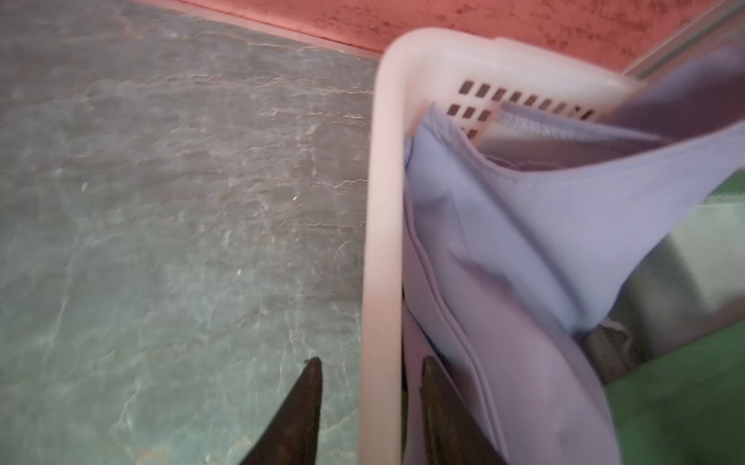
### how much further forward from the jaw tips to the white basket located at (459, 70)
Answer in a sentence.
The approach-axis offset between the TCP and the white basket located at (459, 70) is 0.094 metres.

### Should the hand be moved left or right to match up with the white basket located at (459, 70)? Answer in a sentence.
To center on the white basket located at (459, 70), the arm must translate right.

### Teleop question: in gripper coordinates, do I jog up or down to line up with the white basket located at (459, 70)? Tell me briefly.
Go up.

